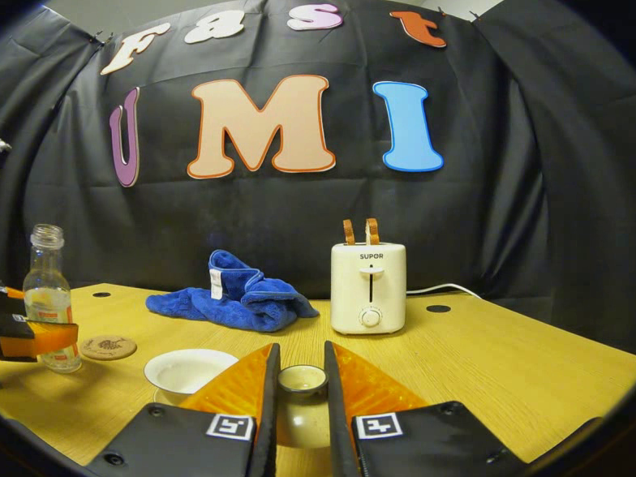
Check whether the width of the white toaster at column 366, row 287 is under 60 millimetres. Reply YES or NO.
NO
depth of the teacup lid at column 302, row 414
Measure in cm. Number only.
8.9
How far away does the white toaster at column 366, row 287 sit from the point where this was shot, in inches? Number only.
15.3
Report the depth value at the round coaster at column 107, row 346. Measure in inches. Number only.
10.7
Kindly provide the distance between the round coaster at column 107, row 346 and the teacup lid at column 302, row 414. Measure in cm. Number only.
35.7
